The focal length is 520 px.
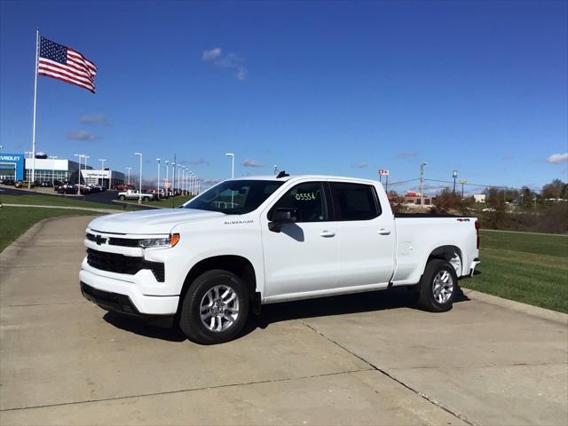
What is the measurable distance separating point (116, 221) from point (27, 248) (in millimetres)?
7999

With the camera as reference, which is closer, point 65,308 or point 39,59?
point 65,308

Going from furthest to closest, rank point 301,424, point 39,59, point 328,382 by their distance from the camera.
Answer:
point 39,59 → point 328,382 → point 301,424

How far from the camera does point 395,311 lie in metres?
7.63

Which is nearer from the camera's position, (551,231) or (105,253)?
(105,253)

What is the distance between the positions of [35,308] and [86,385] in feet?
9.64

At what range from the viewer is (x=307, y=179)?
6.52 metres

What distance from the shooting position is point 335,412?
13.2ft

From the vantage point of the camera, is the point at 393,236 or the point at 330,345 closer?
the point at 330,345

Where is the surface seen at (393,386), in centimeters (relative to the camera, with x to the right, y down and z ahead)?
(98, 154, 461)

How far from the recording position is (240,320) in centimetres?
563

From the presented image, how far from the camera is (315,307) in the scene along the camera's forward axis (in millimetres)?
7465

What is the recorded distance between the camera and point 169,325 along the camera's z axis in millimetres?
5285

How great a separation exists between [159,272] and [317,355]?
5.96 ft

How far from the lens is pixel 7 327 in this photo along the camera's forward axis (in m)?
5.90

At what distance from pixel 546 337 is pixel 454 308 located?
1600 mm

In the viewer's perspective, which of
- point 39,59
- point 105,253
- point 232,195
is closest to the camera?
point 105,253

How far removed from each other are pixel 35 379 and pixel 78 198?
203ft

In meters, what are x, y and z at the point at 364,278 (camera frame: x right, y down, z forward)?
(1.05, 0.85, 6.77)

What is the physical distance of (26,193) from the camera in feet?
189

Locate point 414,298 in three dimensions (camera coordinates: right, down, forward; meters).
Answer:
(2.12, 1.40, 8.45)

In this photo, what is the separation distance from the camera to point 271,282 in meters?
5.90

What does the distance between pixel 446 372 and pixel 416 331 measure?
143 cm
